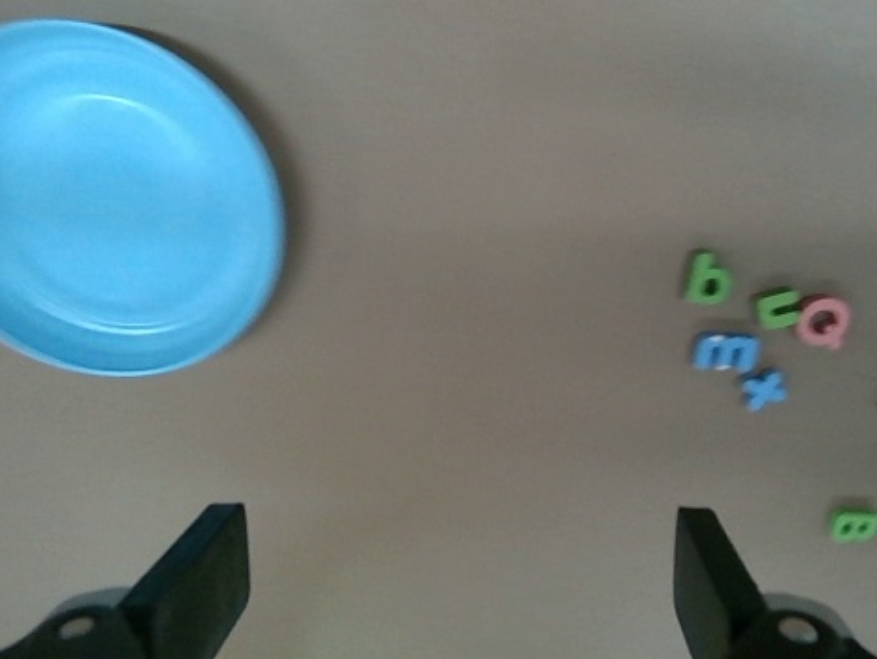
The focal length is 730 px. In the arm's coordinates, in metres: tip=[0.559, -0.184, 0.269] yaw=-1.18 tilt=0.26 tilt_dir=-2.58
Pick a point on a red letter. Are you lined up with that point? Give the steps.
Red letter: at (823, 319)
Spot straight below the gripper: (465, 218)
Gap right in the picture ≈ 0.224 m
Gap up in the picture ≈ -0.074 m
Picture right, in the arm's axes = (cos(yaw), sin(yaw)) = (cos(-1.18), sin(-1.18)) = (0.381, -0.925)
Picture up, in the arm's axes = (-sin(yaw), cos(yaw)) = (0.925, 0.381)
Move = gap right × picture right + gap up × picture up = 0.224 × (0.381, -0.925) + (-0.074) × (0.925, 0.381) = (0.017, -0.235) m
Goal = tip + move = (0.559, -0.184) + (0.017, -0.235) = (0.576, -0.419) m
Distance to move = √(0.017² + (-0.235)²) = 0.236 m
Lined up (within 0.02 m)? 0.236 ≥ 0.02, so no
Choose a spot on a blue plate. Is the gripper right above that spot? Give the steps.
Blue plate: at (89, 196)
Spot straight below the gripper: (465, 218)
Gap right in the picture ≈ -0.211 m
Gap up in the picture ≈ 0.022 m
Picture right, in the arm's axes = (cos(yaw), sin(yaw)) = (cos(-1.18), sin(-1.18)) = (0.381, -0.925)
Picture up, in the arm's axes = (-sin(yaw), cos(yaw)) = (0.925, 0.381)
Move = gap right × picture right + gap up × picture up = -0.211 × (0.381, -0.925) + 0.022 × (0.925, 0.381) = (-0.060, 0.204) m
Goal = tip + move = (0.559, -0.184) + (-0.060, 0.204) = (0.499, 0.020) m
Distance to move = √((-0.060)² + 0.204²) = 0.213 m
Lined up (within 0.02 m)? 0.213 ≥ 0.02, so no
